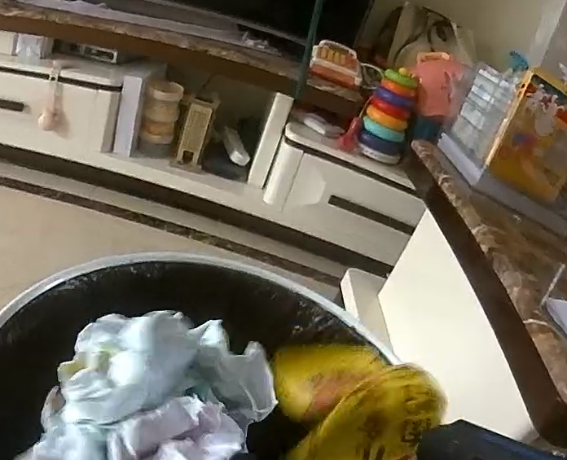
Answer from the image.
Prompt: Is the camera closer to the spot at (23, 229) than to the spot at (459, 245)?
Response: no

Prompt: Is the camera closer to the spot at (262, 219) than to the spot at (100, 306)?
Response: no

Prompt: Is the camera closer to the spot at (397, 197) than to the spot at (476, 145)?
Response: no

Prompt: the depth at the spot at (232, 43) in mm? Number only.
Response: 1171

